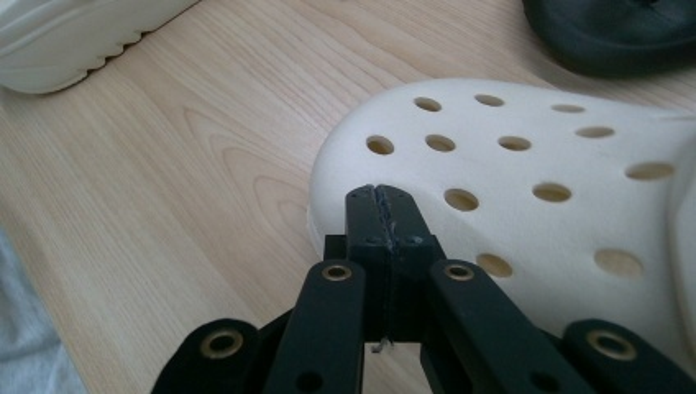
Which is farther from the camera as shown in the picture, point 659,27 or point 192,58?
point 192,58

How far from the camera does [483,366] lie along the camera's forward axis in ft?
0.17

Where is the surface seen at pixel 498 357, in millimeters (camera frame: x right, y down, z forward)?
(22, 23, 52)

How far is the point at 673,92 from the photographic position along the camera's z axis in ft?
0.59

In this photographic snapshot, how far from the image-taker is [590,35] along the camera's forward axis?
0.574ft

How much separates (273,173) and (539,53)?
0.542 ft

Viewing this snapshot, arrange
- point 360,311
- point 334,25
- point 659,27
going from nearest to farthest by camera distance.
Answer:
point 360,311
point 659,27
point 334,25

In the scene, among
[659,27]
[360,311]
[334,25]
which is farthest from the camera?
[334,25]

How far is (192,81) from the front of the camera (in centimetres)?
23.8

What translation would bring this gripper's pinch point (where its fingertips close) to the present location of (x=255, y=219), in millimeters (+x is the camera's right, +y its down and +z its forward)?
(-57, 3, 77)

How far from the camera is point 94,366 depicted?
0.567 feet

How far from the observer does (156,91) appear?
0.24 metres

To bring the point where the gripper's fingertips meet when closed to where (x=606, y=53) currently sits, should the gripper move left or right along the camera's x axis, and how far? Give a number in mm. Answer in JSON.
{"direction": "right", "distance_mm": 117}

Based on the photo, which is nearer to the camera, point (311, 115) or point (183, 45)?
point (311, 115)

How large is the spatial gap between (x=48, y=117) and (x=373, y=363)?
27.1cm

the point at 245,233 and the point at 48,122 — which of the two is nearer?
the point at 245,233

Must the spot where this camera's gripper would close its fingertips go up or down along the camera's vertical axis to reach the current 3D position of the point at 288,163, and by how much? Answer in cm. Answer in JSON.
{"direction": "up", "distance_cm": 2.7}

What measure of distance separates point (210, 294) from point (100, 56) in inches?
7.80

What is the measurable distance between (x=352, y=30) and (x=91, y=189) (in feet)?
0.63

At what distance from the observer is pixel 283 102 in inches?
8.55

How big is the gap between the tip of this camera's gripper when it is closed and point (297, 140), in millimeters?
108

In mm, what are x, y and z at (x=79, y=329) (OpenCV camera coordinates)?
(-137, 68, 182)

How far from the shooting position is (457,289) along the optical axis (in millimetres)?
68

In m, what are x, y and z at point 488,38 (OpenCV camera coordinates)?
(0.084, -0.095, 0.211)

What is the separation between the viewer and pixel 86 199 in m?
0.21

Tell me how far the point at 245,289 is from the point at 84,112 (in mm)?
180

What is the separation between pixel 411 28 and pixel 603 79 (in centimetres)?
11.1
